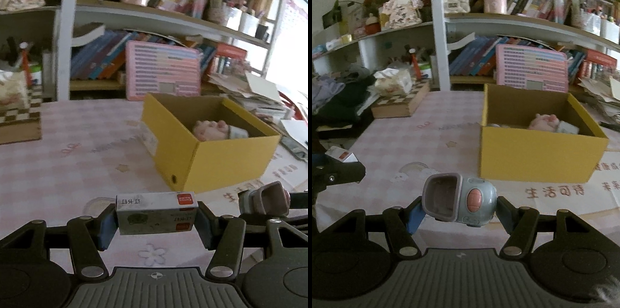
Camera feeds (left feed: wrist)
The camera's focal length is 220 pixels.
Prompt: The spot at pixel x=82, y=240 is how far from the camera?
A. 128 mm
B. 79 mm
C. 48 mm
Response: B. 79 mm

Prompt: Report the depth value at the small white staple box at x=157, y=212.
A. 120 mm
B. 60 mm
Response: A. 120 mm

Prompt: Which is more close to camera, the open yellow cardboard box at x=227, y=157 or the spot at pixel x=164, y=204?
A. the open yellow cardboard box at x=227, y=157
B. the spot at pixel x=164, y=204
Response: B. the spot at pixel x=164, y=204

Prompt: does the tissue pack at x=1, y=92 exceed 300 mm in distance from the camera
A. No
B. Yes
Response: B. Yes

